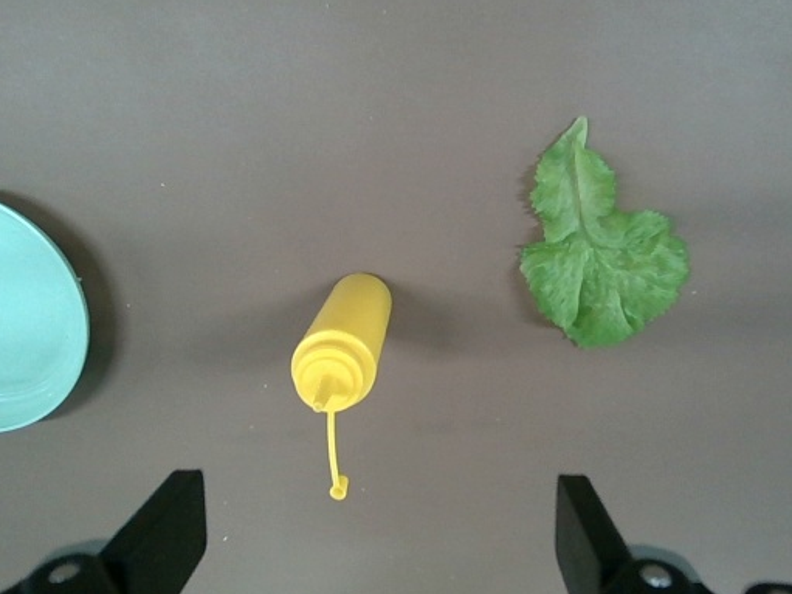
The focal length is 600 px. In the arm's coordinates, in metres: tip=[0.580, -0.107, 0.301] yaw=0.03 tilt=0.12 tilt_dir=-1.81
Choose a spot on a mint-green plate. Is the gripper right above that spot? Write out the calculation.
Mint-green plate: at (6, 312)
Going straight down, the gripper lands at: (419, 256)
Error right in the picture ≈ -0.330 m
Error up in the picture ≈ -0.041 m
Picture right, in the arm's axes = (cos(yaw), sin(yaw)) = (cos(0.03), sin(0.03)) = (1.000, 0.030)
Picture up, in the arm's axes = (-sin(yaw), cos(yaw)) = (-0.030, 1.000)
Move = error right × picture right + error up × picture up = -0.330 × (1.000, 0.030) + (-0.041) × (-0.030, 1.000) = (-0.329, -0.051) m
New position = tip + move = (0.580, -0.107) + (-0.329, -0.051) = (0.251, -0.158) m
Distance to move = √((-0.329)² + (-0.051)²) = 0.333 m
Lined up (within 0.02 m)? 0.333 ≥ 0.02, so no
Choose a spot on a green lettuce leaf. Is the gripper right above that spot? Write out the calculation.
Green lettuce leaf: at (605, 270)
Going straight down, the gripper lands at: (419, 256)
Error right in the picture ≈ 0.139 m
Error up in the picture ≈ -0.010 m
Picture right, in the arm's axes = (cos(yaw), sin(yaw)) = (cos(0.03), sin(0.03)) = (1.000, 0.030)
Picture up, in the arm's axes = (-sin(yaw), cos(yaw)) = (-0.030, 1.000)
Move = error right × picture right + error up × picture up = 0.139 × (1.000, 0.030) + (-0.010) × (-0.030, 1.000) = (0.139, -0.006) m
New position = tip + move = (0.580, -0.107) + (0.139, -0.006) = (0.719, -0.113) m
Distance to move = √(0.139² + (-0.006)²) = 0.139 m
Lined up (within 0.02 m)? 0.139 ≥ 0.02, so no
